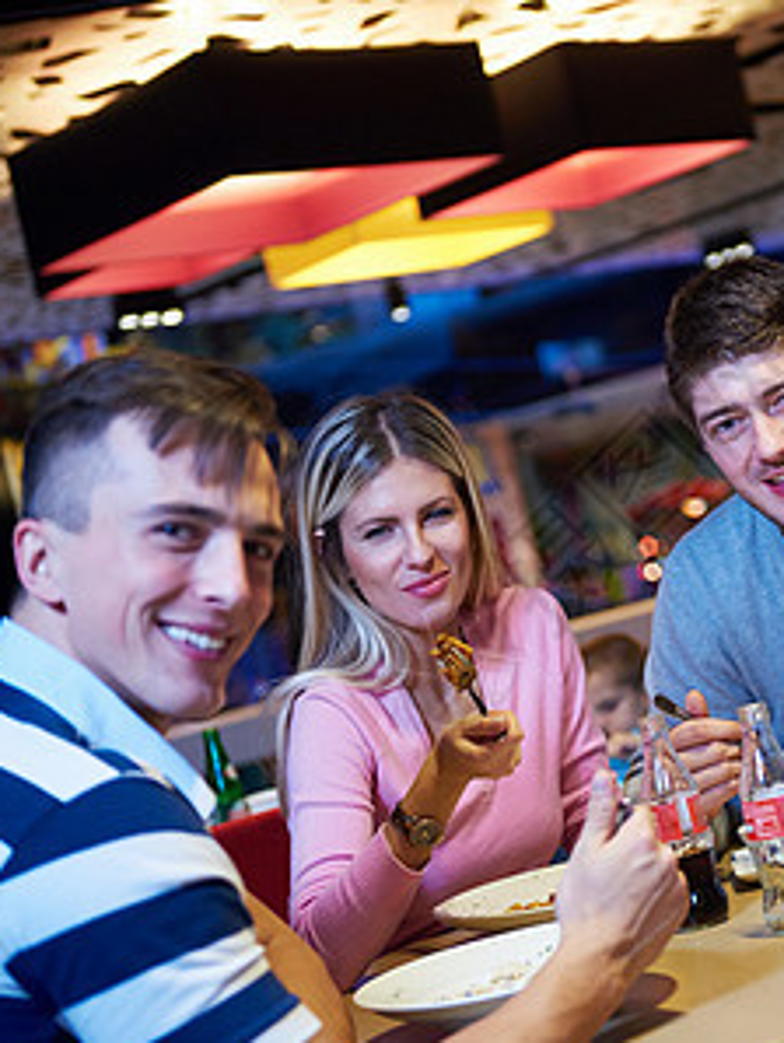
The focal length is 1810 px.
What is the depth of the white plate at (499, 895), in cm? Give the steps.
Edges: (434, 912), (561, 883)
Physical span ≈ 18.4 cm
Span in pixels = √((561 − 434)² + (912 − 883)²) = 130 px
Distance from the camera = focal length × physical span ÷ span in pixels = 1810 × 18.4 ÷ 130 = 256.2 cm
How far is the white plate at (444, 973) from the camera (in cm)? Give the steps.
Edges: (353, 1000), (559, 938)
Physical span ≈ 26.2 cm
Span in pixels = √((559 − 353)² + (1000 − 938)²) = 215 px
Distance from the camera = focal length × physical span ÷ span in pixels = 1810 × 26.2 ÷ 215 = 220.6 cm
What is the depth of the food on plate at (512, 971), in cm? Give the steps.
Edges: (471, 999), (546, 943)
Physical span ≈ 11.1 cm
Span in pixels = √((546 − 471)² + (999 − 943)²) = 94 px
Distance from the camera = focal length × physical span ÷ span in pixels = 1810 × 11.1 ÷ 94 = 213.7 cm
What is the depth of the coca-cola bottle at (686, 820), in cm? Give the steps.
Edges: (646, 717), (716, 924)
Physical span ≈ 27.0 cm
Span in pixels = √((716 − 646)² + (924 − 717)²) = 219 px
Distance from the camera = focal length × physical span ÷ span in pixels = 1810 × 27.0 ÷ 219 = 223.2 cm
